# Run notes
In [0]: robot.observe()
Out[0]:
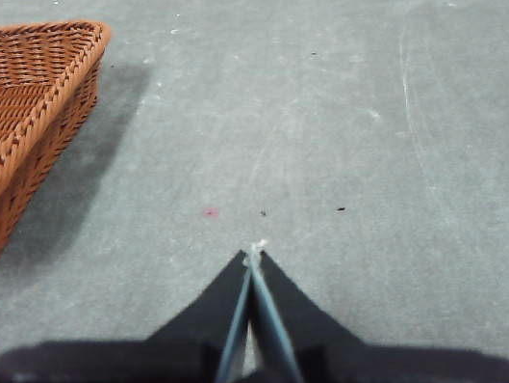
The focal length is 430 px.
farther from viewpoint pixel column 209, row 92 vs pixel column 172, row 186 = Pixel column 209, row 92.
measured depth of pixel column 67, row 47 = 40.6 cm.
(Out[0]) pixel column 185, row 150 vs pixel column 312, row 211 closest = Pixel column 312, row 211.
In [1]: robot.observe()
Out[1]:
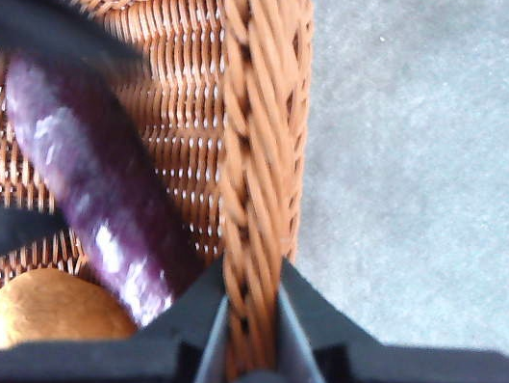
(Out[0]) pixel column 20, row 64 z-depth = 42.0 cm.
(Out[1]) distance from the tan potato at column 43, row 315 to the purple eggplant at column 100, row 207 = 4.7 cm.
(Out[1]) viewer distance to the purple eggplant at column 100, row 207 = 17.1 cm.
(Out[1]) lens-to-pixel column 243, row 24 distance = 9.8 cm.
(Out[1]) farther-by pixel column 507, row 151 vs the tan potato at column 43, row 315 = 3.6 cm.
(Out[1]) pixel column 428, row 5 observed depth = 22.3 cm.
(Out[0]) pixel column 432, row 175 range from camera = 30.7 cm.
